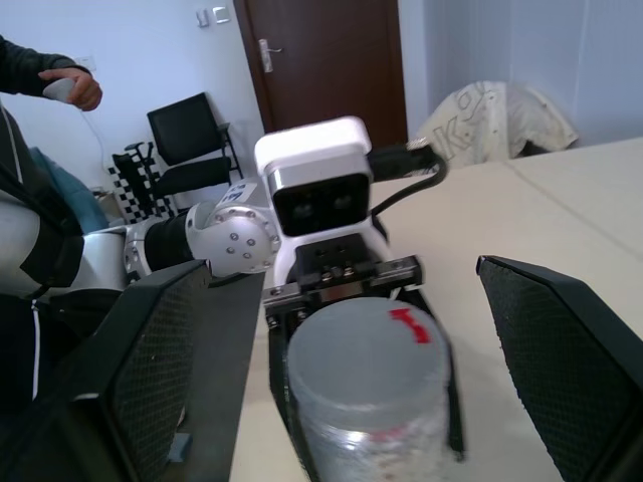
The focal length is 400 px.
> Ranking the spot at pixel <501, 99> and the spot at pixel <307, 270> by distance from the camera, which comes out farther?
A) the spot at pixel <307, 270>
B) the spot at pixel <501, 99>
B
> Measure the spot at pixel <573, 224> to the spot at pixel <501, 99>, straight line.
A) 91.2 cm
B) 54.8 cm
A
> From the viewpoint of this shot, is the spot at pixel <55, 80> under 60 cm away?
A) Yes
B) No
B
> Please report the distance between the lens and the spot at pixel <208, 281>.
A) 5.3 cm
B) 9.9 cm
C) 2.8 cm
B
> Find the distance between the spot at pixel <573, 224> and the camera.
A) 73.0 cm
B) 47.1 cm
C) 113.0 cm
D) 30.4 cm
B
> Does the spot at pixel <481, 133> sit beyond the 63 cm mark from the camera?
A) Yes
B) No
A
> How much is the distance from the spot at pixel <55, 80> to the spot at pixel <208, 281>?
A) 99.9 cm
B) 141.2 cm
A
